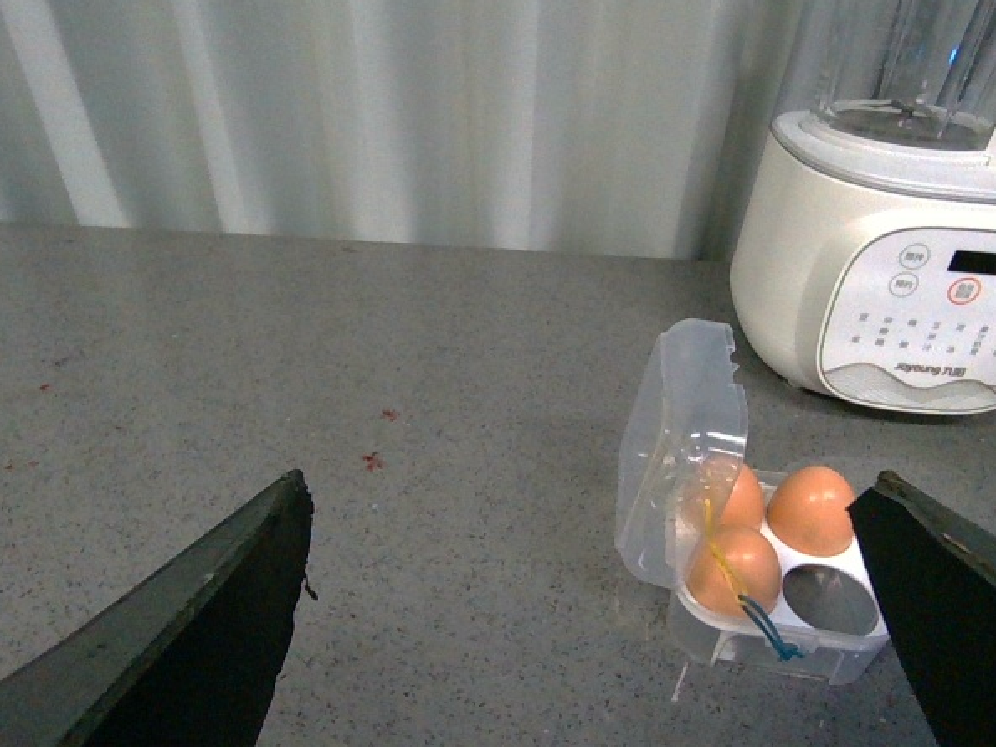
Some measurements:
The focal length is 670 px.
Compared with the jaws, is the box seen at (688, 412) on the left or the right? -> right
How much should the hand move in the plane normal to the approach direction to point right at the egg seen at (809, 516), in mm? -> right 128 millimeters, then down 157 millimeters
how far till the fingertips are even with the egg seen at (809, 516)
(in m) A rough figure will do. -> around 0.16 meters
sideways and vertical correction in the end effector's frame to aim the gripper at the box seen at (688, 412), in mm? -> right 54 millimeters, then down 75 millimeters
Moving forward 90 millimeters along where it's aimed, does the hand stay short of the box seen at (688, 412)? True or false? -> true
